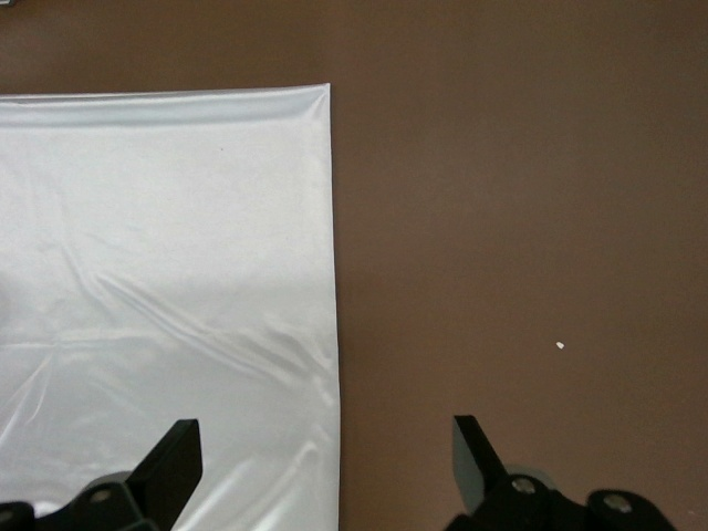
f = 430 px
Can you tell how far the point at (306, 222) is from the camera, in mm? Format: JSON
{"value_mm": 550}
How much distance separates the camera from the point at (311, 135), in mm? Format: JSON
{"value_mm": 537}
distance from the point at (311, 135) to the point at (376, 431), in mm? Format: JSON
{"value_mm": 396}
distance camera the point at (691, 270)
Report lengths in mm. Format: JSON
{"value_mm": 535}
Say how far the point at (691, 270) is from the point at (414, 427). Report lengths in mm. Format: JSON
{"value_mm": 406}
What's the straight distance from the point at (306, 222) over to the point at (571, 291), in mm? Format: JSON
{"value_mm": 351}
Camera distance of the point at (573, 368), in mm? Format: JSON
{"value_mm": 554}
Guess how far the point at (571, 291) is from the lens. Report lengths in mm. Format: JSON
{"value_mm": 547}
